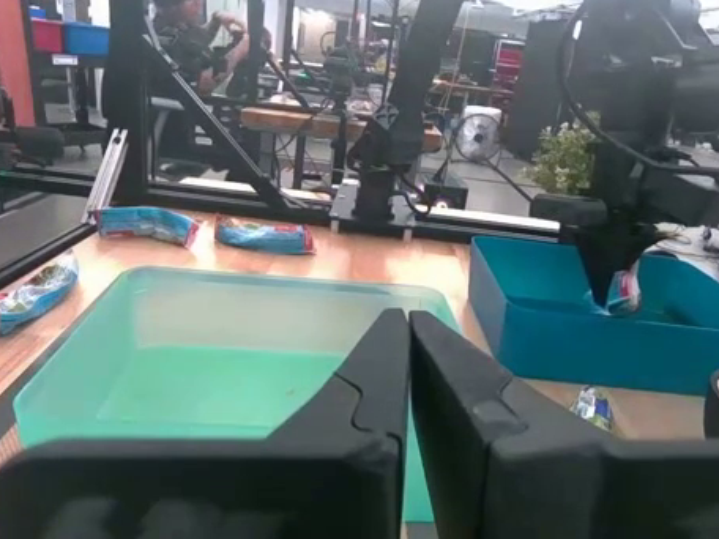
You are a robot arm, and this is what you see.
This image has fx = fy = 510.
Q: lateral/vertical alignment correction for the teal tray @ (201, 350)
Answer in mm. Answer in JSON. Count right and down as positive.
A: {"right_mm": -146, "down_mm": 169}
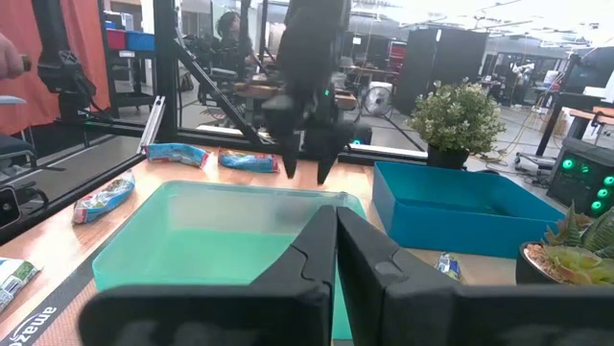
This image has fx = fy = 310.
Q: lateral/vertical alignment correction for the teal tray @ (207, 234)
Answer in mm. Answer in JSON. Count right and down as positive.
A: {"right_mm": -148, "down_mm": 170}
